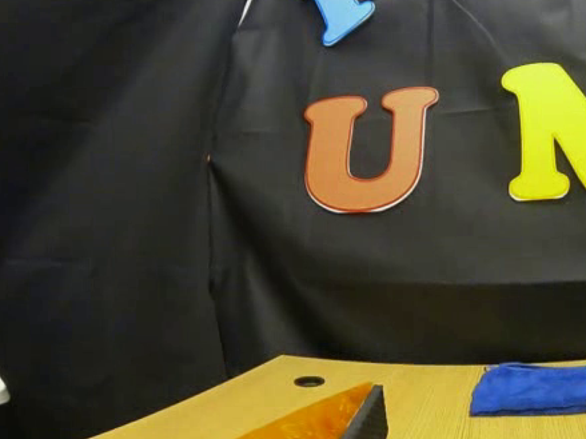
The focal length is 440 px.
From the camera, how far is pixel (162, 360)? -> It's about 839 mm away.
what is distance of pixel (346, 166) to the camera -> Roughly 832 mm.
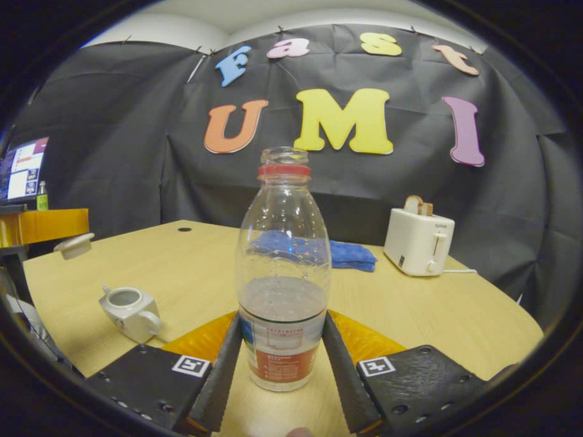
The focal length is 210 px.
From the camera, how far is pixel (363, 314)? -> It's about 272 mm away.
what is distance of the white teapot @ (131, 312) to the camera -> Roughly 140 mm.
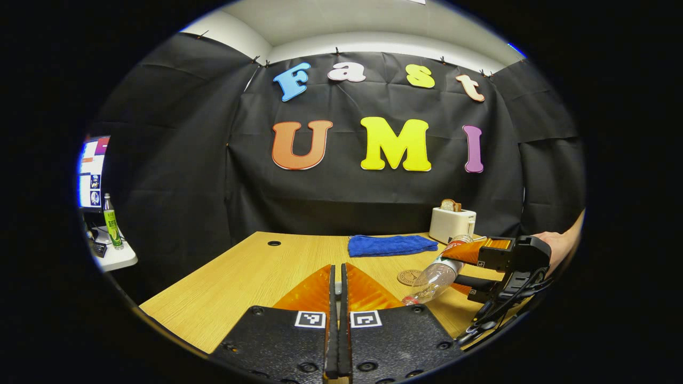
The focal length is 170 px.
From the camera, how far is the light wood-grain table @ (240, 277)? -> It's about 305 mm away.
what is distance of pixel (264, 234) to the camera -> Roughly 648 mm.
